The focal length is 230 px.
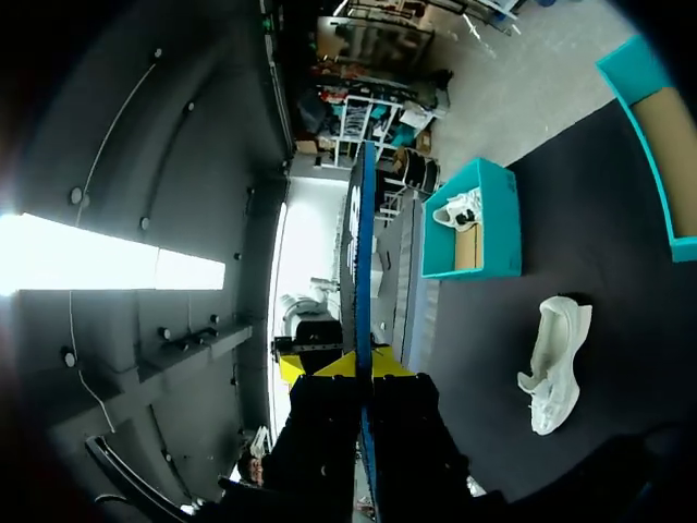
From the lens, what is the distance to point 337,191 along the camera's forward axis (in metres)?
5.003

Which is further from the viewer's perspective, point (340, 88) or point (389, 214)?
point (389, 214)

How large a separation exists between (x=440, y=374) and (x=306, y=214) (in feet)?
15.514

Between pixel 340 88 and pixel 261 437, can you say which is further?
pixel 261 437

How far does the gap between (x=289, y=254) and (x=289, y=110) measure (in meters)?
3.121

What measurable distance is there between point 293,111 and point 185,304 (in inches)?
158.08

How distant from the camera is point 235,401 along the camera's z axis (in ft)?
13.838

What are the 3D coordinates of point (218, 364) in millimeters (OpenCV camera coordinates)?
(-3007, 1965, 3659)

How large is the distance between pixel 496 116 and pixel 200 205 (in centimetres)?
397.8

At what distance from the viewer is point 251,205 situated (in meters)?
4.728

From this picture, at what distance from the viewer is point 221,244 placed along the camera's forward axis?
3689 mm

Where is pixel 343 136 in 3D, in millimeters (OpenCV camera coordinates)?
(-395, -2330, 3577)

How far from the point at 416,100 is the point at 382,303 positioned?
2.656 meters

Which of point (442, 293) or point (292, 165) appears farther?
point (292, 165)

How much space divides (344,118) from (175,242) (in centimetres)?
309.5

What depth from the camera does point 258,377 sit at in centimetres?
451.9

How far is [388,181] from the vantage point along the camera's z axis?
361.2cm

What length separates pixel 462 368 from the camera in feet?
2.277

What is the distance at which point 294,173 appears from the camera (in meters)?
4.866

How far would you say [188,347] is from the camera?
7.515 feet

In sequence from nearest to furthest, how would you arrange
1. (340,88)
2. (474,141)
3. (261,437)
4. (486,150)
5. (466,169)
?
(466,169)
(486,150)
(474,141)
(340,88)
(261,437)

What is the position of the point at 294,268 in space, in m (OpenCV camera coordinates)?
(-1.565, 0.011, 4.866)

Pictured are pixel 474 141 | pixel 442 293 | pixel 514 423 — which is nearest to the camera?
pixel 514 423
